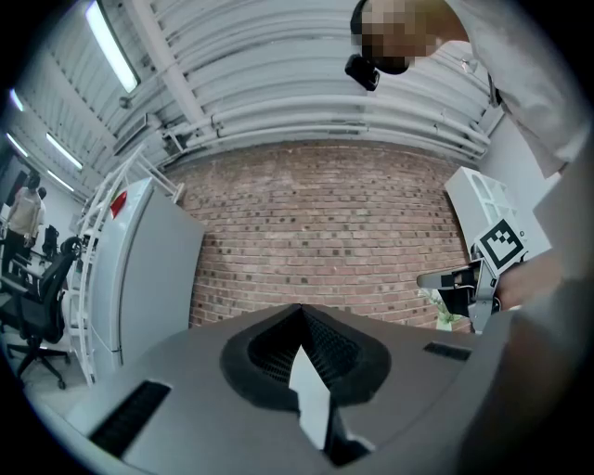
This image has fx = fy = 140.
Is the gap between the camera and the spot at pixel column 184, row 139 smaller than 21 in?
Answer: no
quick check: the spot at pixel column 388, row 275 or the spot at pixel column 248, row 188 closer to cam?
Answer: the spot at pixel column 388, row 275
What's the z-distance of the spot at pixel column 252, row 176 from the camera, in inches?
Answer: 46.9 in
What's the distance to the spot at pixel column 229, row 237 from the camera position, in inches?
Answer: 39.0 in
